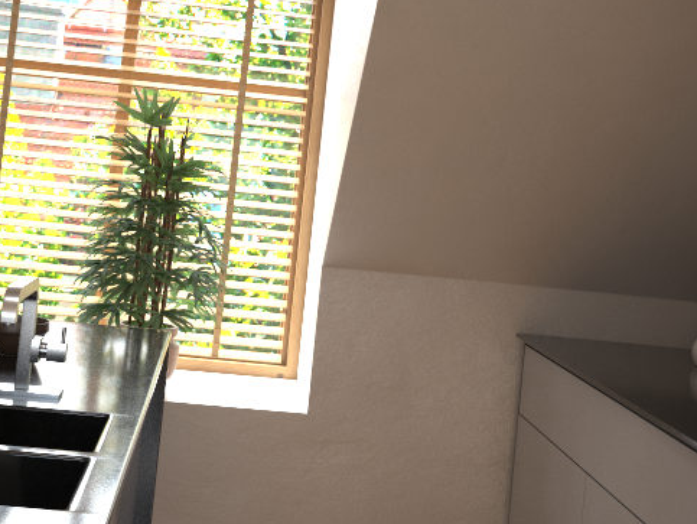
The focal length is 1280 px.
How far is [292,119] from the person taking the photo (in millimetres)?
4677

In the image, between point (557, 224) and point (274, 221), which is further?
point (274, 221)

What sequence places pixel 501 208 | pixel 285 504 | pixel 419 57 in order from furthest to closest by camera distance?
pixel 285 504 > pixel 501 208 > pixel 419 57

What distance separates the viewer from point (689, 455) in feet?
8.74

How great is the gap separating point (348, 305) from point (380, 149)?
67 centimetres

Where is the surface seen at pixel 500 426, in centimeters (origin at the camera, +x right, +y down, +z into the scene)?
(48, 51, 415)

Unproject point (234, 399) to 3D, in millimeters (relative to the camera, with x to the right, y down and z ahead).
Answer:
(-368, 436, 4195)

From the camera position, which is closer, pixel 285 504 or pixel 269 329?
pixel 285 504

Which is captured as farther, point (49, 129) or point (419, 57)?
point (49, 129)

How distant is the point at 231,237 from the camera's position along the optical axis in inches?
185

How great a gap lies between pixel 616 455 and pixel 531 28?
41.5 inches

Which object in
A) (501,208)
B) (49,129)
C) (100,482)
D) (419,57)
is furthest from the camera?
(49,129)

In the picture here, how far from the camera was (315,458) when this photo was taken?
4.10 metres

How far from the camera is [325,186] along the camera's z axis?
13.8ft

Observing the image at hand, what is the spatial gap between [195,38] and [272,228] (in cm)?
75

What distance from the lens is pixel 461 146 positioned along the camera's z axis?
3570 mm

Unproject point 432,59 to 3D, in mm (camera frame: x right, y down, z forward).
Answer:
(218, -523, 3288)

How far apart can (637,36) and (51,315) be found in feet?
7.99

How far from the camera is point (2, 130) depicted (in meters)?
4.45

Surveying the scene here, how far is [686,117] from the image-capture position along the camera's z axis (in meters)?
3.46

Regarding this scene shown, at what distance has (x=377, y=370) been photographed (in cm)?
409

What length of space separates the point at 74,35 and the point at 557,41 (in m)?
1.97

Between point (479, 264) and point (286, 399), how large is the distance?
0.80 meters
